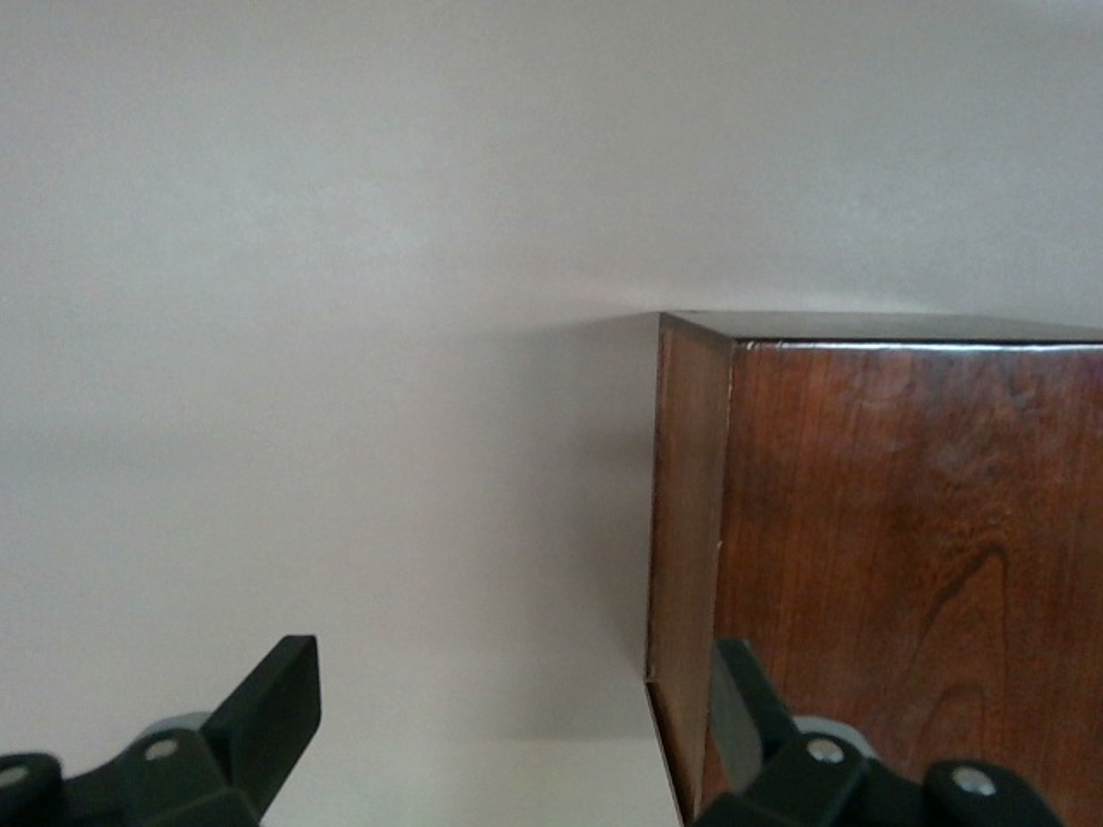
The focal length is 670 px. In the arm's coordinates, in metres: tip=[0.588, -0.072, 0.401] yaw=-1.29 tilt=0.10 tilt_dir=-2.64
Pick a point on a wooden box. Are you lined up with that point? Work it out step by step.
Wooden box: pixel (879, 483)
Spot straight below the gripper: (533, 405)
Error right in the picture ≈ 0.190 m
Error up in the picture ≈ -0.013 m
Picture right, in the arm's axes = (cos(yaw), sin(yaw)) = (cos(-1.29), sin(-1.29)) = (0.277, -0.961)
Picture up, in the arm's axes = (-sin(yaw), cos(yaw)) = (0.961, 0.277)
Move = error right × picture right + error up × picture up = 0.190 × (0.277, -0.961) + (-0.013) × (0.961, 0.277) = (0.040, -0.186) m
New position = tip + move = (0.588, -0.072) + (0.040, -0.186) = (0.628, -0.258) m
Distance to move = √(0.040² + (-0.186)²) = 0.190 m
Lined up (within 0.02 m)? 0.190 ≥ 0.02, so no
